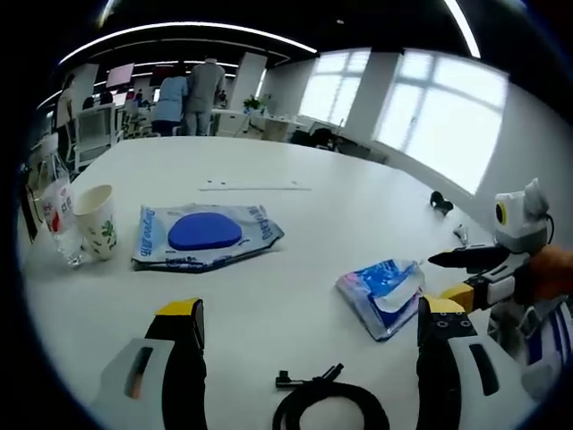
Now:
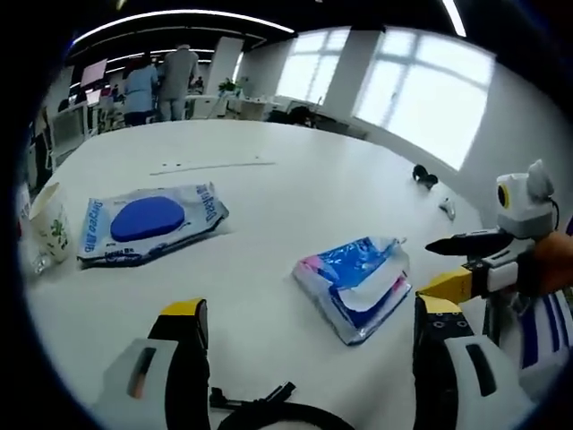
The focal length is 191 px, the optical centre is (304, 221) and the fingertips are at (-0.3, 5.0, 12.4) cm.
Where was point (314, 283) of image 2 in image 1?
[353, 292]
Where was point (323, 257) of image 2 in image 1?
[358, 274]
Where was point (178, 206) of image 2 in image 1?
[235, 224]
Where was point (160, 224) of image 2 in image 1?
[220, 238]
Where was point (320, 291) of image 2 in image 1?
[360, 298]
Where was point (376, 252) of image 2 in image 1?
[398, 271]
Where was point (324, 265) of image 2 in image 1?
[360, 280]
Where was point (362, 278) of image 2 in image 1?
[388, 290]
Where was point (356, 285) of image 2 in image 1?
[386, 294]
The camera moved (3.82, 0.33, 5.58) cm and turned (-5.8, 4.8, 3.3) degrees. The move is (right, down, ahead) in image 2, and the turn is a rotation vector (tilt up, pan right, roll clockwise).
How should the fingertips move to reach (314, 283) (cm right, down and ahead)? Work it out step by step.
Same point in image 1: (353, 292)
Lens distortion: too large to triangulate
Depth ≈ 17.3 cm
Right of the camera ≈ 0.9 cm
Down from the camera ≈ 5.9 cm
From the fingertips = (right, down, depth) - fingertips = (0.9, 5.9, 17.3) - (-0.3, 5.0, 12.4) = (1.2, 0.9, 4.9) cm
Between the fingers? no
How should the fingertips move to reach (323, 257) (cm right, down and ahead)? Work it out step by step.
Same point in image 1: (358, 274)
Lens distortion: too large to triangulate
Depth ≈ 22.1 cm
Right of the camera ≈ 2.3 cm
Down from the camera ≈ 4.3 cm
From the fingertips = (right, down, depth) - fingertips = (2.3, 4.3, 22.1) - (-0.3, 5.0, 12.4) = (2.6, -0.7, 9.7) cm
Between the fingers? no
